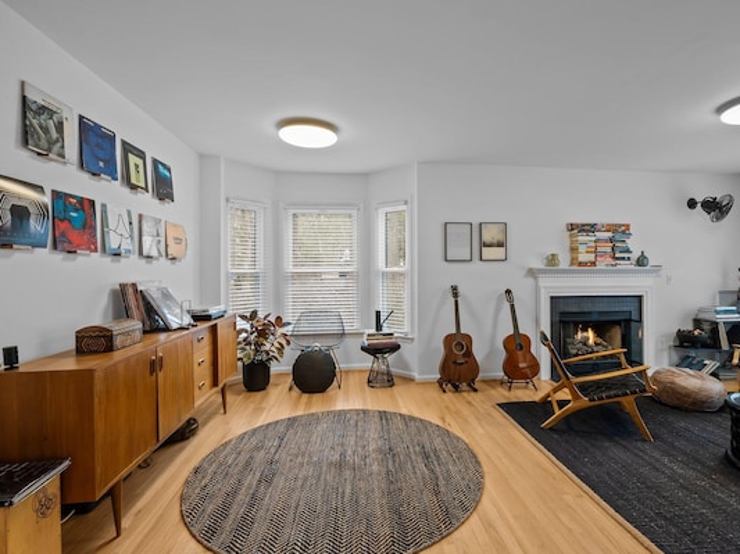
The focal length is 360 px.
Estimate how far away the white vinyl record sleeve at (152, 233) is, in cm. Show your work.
Edge pixels: (151, 215), (152, 258)
Real size ≈ 36.3 cm
Size in the image = √((152 − 151)² + (258 − 215)²) = 43 px
Distance from the camera = focal length × real size / size in the image = 360 × 36.3 / 43 = 303.9 cm
